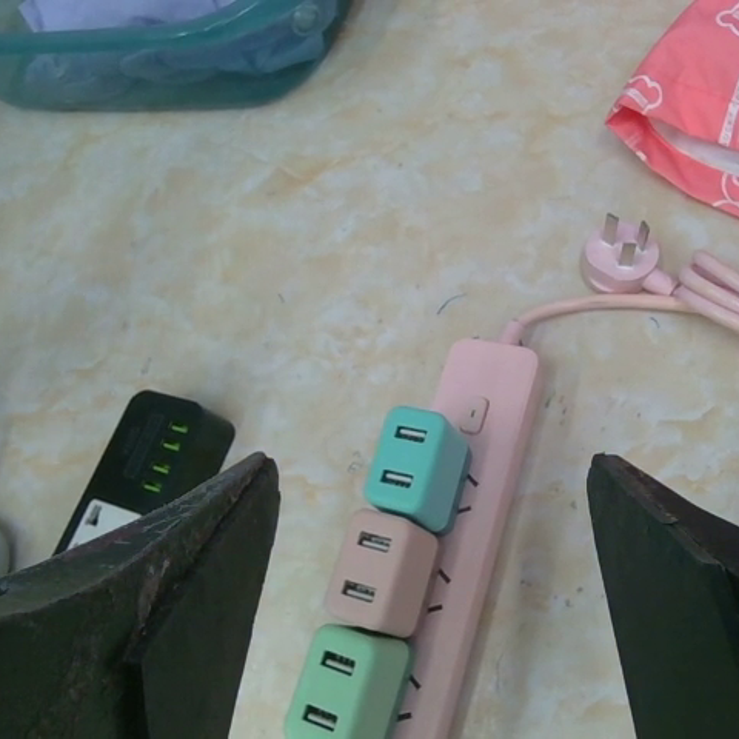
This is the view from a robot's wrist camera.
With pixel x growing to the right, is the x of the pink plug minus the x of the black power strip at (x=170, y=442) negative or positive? Positive
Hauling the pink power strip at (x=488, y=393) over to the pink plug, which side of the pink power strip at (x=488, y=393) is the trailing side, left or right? Left
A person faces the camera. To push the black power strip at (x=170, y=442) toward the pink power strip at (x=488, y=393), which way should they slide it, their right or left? Left
